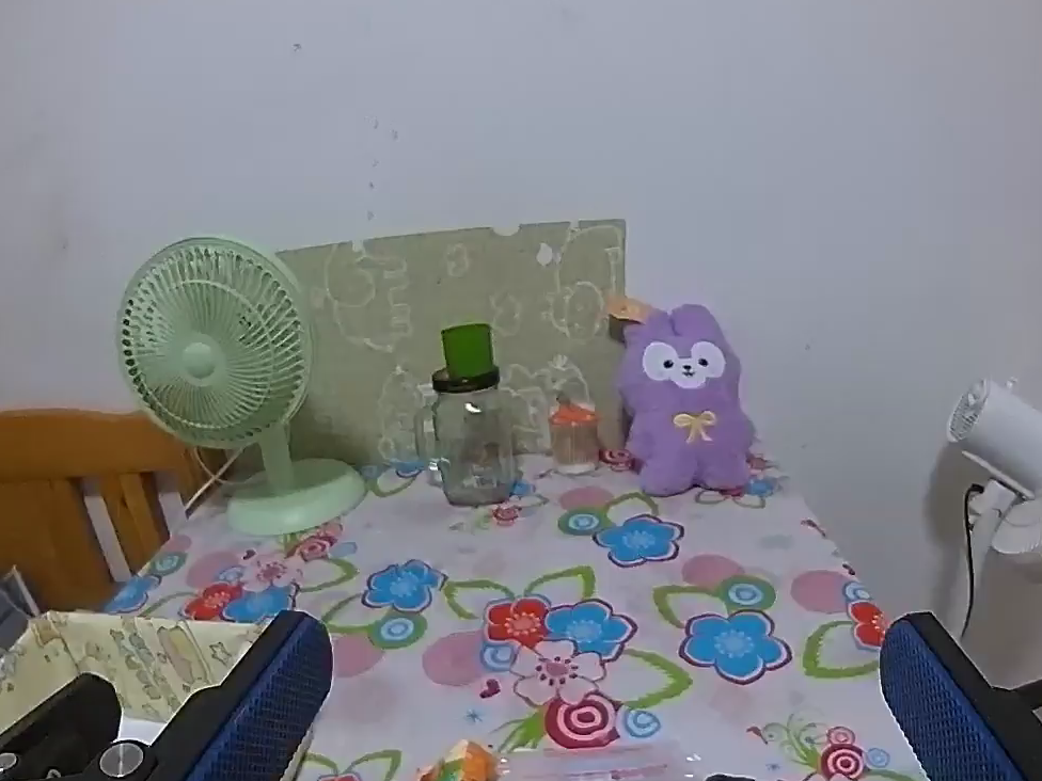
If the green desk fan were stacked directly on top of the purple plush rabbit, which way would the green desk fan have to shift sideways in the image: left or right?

right

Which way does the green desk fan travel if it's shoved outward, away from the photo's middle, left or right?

left

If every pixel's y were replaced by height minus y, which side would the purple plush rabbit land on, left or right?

right

